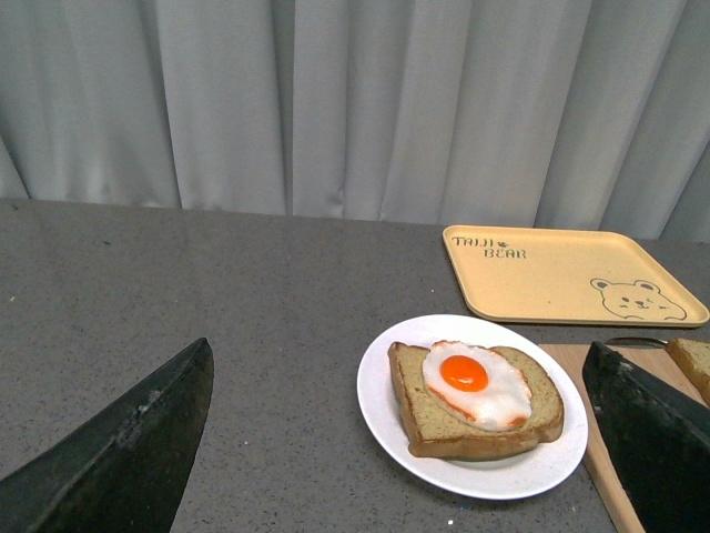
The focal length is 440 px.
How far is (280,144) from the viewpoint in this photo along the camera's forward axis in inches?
26.28

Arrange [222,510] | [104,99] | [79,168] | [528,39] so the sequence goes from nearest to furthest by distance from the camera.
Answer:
[222,510] → [528,39] → [104,99] → [79,168]

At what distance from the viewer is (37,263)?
578mm

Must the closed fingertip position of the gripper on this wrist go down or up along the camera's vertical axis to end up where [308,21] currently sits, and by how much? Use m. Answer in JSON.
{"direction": "up", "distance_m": 0.338}

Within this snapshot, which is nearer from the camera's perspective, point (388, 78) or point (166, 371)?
point (166, 371)

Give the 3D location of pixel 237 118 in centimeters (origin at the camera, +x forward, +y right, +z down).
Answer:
(64.2, -16.9, -22.5)

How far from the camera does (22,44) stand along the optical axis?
1.973 feet

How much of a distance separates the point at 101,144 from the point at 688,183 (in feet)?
3.02

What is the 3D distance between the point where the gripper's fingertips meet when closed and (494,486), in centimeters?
28.4

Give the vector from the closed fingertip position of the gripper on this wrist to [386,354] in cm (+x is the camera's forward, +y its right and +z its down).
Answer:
(33.0, 2.1, 6.1)

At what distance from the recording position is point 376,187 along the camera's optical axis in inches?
27.61

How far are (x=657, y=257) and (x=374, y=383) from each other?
0.57 meters

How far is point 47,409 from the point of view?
1.267ft

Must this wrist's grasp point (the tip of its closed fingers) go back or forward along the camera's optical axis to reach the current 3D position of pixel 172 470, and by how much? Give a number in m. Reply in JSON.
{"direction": "back", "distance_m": 0.022}

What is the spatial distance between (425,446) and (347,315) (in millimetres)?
207

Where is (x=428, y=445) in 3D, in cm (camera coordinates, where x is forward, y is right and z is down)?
(34.5, 5.8, 13.5)

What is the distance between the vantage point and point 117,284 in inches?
21.57

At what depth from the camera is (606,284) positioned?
0.62 m

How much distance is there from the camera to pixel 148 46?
1.976 ft

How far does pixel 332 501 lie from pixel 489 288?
357 millimetres

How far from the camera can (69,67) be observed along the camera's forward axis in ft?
2.02

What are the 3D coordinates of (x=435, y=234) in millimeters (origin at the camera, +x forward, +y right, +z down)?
(714, 130, -61)

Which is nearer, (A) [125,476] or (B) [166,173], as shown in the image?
(A) [125,476]

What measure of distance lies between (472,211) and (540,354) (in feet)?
1.08

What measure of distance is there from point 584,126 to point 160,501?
726 millimetres

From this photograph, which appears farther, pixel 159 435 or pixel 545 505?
pixel 545 505

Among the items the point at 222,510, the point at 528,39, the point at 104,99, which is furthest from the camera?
the point at 104,99
